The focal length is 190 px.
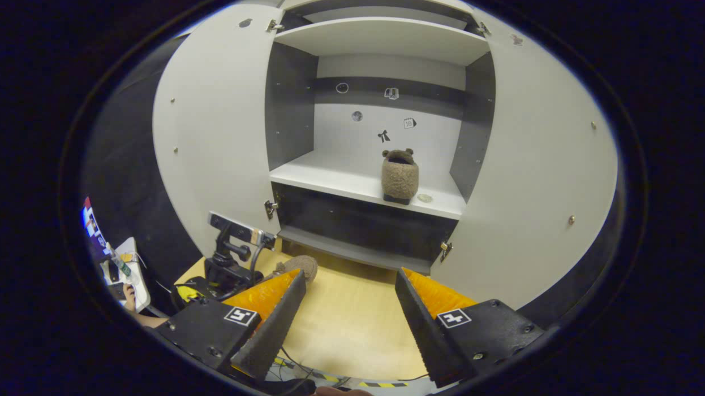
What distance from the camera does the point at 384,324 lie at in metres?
0.361

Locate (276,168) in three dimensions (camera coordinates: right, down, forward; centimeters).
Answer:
(-21.2, -9.5, 47.2)

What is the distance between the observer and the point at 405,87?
17.48 inches

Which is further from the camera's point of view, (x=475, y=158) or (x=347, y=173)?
(x=347, y=173)

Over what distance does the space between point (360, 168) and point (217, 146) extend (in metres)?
0.380

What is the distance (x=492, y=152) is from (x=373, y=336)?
52.2cm

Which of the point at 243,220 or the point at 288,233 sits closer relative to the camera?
the point at 243,220

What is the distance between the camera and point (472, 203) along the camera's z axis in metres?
0.279

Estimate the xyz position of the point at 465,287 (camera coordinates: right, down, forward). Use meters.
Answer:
(0.186, 0.164, 0.218)

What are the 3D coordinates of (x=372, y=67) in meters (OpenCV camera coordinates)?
(0.064, -0.482, 0.438)

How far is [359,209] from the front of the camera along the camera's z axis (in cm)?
63.7

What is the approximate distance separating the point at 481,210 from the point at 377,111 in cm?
45.8

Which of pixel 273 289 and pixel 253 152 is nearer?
pixel 273 289

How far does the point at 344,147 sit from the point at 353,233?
1.102ft

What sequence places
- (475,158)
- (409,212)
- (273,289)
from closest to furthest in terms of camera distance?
(273,289), (475,158), (409,212)

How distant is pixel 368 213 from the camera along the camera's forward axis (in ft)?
2.023

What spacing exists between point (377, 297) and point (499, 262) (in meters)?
0.387

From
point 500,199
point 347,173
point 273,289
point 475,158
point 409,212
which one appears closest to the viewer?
point 273,289

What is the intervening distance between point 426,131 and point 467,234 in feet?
1.257

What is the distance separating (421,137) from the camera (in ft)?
1.690

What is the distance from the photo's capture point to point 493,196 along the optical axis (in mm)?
210

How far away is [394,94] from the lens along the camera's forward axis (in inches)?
18.51

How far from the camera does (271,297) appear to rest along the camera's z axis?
91 mm
